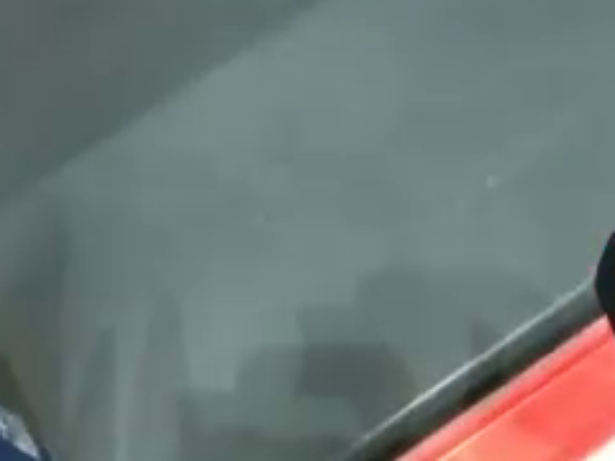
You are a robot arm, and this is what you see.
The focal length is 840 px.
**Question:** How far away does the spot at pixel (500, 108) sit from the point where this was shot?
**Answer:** Approximately 10.5 inches

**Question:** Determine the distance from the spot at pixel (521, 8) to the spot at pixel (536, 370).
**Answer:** Approximately 4.9 inches

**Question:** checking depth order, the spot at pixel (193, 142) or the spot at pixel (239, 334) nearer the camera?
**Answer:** The spot at pixel (239, 334)

